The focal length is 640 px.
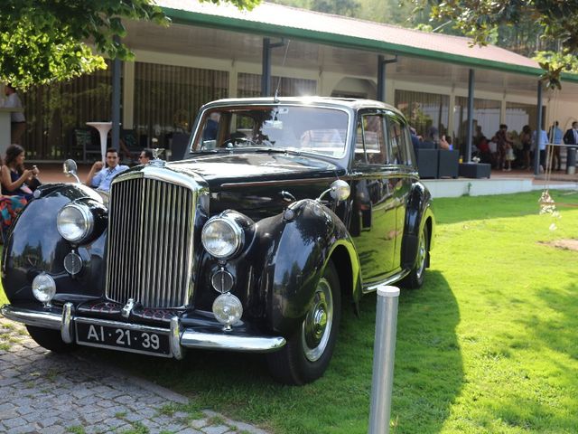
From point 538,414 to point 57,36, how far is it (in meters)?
4.84

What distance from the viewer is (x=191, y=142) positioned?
5539 millimetres

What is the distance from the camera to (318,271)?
3812 mm

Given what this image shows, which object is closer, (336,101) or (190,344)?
(190,344)

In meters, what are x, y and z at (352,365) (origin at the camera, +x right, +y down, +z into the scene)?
(0.43, 1.01, 4.38)

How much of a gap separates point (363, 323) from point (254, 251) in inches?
77.1

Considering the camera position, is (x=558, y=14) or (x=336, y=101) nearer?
(x=336, y=101)

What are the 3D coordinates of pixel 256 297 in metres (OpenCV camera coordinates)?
(-0.18, 0.46, 3.70)

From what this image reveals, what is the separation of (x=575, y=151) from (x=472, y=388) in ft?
65.3

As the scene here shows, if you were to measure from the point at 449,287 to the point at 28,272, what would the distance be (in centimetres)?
423

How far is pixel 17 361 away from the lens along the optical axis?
14.4 ft

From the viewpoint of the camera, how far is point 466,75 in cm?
1989

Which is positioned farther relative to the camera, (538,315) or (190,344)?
(538,315)

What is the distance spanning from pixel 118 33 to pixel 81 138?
11.1 meters

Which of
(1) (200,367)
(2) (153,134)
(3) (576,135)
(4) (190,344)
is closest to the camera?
(4) (190,344)

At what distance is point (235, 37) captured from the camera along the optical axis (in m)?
13.5

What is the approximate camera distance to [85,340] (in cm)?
382

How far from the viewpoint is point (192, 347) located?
139 inches

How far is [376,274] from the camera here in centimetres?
541

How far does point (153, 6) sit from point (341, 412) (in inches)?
151

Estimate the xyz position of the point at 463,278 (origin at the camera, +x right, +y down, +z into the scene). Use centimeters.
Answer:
(193, 67, 711)

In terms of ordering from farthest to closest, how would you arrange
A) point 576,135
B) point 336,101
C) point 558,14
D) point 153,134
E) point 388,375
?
point 576,135, point 153,134, point 558,14, point 336,101, point 388,375

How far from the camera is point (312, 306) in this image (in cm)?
402
